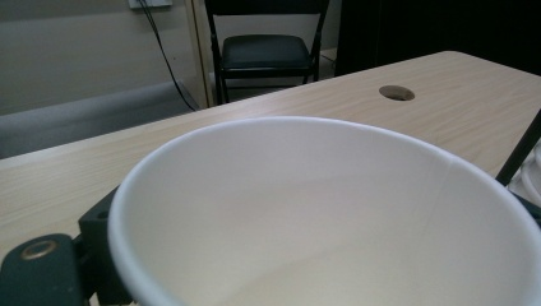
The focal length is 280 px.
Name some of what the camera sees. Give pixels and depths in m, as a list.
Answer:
- black folding chair (262, 51): 1.187 m

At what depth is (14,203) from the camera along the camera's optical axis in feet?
0.77

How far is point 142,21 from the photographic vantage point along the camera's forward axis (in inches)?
45.41

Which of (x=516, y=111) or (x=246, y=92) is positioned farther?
(x=246, y=92)

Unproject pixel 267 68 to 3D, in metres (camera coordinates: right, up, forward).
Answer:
(-0.014, 0.338, 1.100)

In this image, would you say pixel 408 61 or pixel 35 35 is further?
pixel 35 35

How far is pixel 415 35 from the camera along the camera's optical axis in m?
1.19

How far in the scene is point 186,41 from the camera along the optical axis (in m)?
1.30

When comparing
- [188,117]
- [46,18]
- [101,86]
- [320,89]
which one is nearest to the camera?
[188,117]

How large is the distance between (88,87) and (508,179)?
1.43 m

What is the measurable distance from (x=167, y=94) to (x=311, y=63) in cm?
91.3

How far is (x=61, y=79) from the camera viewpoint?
44.77 inches

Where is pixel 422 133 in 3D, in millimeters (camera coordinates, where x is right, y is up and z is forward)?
(176, 23, 319)

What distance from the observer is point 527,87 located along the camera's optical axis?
41.3 cm

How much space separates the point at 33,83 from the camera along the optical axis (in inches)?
43.29

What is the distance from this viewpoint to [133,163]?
10.91 inches

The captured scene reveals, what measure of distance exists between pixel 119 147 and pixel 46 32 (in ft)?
3.59

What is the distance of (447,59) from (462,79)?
0.300 feet
